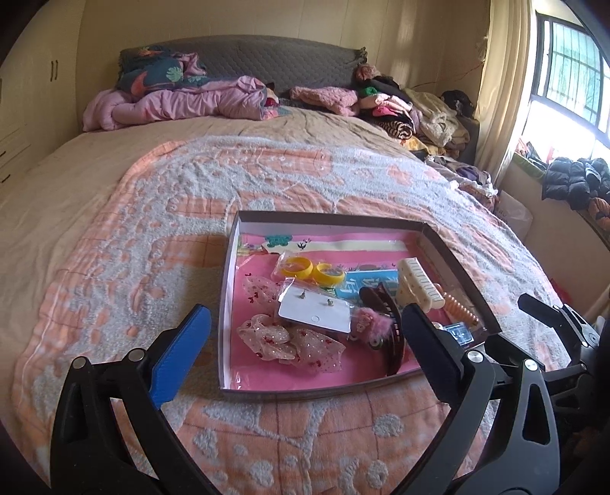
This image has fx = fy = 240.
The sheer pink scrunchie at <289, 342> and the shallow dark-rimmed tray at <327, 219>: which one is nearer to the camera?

The sheer pink scrunchie.

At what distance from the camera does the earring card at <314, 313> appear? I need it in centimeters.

Approx. 19.9 centimeters.

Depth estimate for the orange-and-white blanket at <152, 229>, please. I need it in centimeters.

Approx. 29.8 centimeters.

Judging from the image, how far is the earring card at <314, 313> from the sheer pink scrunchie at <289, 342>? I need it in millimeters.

Approx. 35 millimeters.

